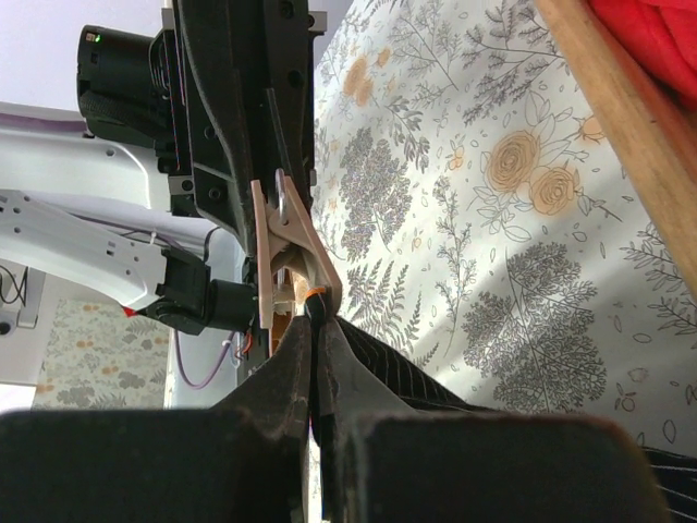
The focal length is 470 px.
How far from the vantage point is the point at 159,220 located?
85.0cm

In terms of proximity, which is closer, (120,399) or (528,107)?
(528,107)

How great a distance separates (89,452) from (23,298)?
991mm

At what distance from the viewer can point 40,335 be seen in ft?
7.12

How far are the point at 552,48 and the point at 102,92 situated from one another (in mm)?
274

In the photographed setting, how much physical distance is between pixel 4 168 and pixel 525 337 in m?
0.36

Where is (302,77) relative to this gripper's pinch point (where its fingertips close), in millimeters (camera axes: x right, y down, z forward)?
(-11, -102, 64)

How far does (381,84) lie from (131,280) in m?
0.32

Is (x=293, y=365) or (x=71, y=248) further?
(x=71, y=248)

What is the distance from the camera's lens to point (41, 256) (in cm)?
42.5

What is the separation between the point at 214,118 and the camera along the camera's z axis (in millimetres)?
195

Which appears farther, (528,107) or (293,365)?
(528,107)

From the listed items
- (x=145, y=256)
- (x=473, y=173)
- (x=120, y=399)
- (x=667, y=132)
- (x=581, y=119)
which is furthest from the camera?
(x=120, y=399)

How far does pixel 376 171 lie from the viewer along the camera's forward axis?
1.441 feet

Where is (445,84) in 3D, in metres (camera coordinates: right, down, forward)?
(0.076, -0.139, 0.376)

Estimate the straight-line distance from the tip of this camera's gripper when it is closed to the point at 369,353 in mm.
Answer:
26

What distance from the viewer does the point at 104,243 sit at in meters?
0.46

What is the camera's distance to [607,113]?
19.2cm

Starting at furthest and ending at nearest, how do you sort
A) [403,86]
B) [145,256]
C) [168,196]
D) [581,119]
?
[145,256] → [403,86] → [168,196] → [581,119]

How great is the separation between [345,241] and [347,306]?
0.07 m

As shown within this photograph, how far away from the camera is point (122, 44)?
0.28 meters

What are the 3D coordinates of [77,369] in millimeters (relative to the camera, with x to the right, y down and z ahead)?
(-1261, 505, 2108)

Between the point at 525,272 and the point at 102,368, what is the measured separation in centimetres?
231.4

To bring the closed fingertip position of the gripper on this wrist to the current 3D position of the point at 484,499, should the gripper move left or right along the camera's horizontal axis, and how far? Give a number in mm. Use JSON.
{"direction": "right", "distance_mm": 19}

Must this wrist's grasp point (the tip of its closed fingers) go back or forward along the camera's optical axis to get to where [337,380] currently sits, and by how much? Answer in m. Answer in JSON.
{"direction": "back", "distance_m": 0.060}

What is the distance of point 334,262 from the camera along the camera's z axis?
47.2 centimetres

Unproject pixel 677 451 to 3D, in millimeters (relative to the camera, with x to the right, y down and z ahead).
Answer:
(131, 76, 193)
